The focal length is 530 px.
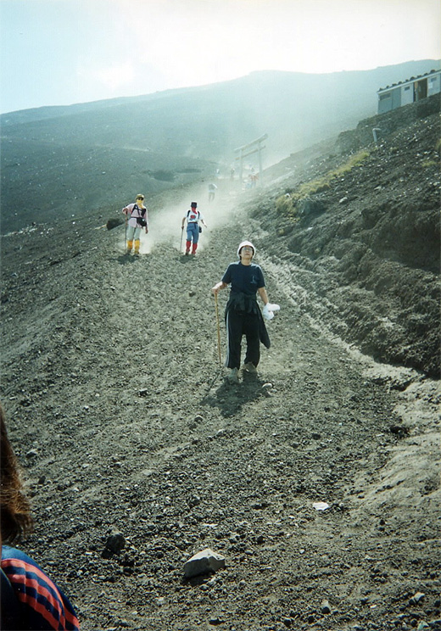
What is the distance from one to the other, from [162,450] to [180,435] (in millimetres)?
371

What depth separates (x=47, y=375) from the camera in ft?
30.0

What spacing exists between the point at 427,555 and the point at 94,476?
364cm

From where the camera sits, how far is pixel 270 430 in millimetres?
6188

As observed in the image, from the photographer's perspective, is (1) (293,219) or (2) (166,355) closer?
(2) (166,355)

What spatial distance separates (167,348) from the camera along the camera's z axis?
963 centimetres

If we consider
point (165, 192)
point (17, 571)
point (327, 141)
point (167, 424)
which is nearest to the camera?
point (17, 571)

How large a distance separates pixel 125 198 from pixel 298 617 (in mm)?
39695

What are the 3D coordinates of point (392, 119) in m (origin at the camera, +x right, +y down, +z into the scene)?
(8.61, -9.84, 26.59)

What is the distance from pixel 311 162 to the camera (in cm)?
2928

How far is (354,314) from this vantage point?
953 centimetres

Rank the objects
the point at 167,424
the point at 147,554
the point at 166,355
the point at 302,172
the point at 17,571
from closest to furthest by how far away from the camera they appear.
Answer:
the point at 17,571, the point at 147,554, the point at 167,424, the point at 166,355, the point at 302,172

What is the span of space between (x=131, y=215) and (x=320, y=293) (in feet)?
21.7

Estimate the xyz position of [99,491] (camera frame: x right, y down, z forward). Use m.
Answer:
(-1.24, 1.81, 5.45)

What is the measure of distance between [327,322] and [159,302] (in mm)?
4094

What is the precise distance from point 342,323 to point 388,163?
814cm

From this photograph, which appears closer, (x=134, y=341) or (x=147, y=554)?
(x=147, y=554)

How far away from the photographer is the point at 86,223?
26500 millimetres

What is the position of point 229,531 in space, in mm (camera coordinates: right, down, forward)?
(74, 1793, 4406)

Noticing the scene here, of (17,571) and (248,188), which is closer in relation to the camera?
(17,571)

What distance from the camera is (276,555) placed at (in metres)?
3.90

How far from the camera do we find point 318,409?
6637 millimetres

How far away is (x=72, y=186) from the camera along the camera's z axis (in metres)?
45.9
